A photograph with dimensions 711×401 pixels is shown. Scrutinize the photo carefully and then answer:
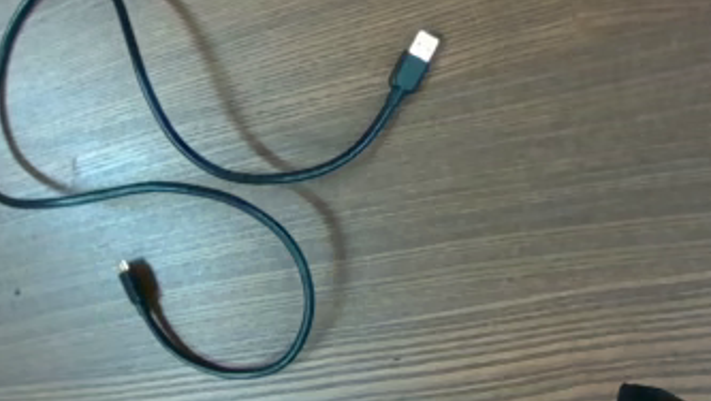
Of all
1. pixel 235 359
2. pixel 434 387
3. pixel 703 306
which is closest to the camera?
pixel 703 306

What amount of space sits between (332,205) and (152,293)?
0.409 feet

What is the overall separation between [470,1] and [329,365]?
0.685 ft

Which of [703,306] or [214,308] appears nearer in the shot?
[703,306]

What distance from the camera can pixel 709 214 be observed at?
338 millimetres

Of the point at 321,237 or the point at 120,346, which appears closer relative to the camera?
the point at 321,237

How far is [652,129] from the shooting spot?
0.341 metres

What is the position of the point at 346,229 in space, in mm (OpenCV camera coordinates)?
(-5, 15, 379)

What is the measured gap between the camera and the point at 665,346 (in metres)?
0.346

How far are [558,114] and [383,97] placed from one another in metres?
0.088

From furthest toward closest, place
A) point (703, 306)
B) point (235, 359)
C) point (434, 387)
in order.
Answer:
point (235, 359) → point (434, 387) → point (703, 306)

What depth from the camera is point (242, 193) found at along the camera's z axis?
1.286 ft

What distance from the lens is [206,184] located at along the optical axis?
15.62 inches

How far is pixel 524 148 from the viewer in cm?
35.5

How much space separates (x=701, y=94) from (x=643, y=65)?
29mm

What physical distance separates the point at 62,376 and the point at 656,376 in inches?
13.35

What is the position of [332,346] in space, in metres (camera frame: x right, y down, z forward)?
(-0.014, 0.080, 0.385)

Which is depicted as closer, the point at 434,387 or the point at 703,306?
the point at 703,306

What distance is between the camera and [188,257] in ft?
1.322

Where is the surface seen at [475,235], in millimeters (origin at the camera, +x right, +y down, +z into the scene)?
(60, 18, 364)

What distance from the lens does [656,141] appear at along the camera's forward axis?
34.1 centimetres

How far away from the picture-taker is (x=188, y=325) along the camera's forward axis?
405 mm

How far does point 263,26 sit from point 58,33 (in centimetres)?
13.9
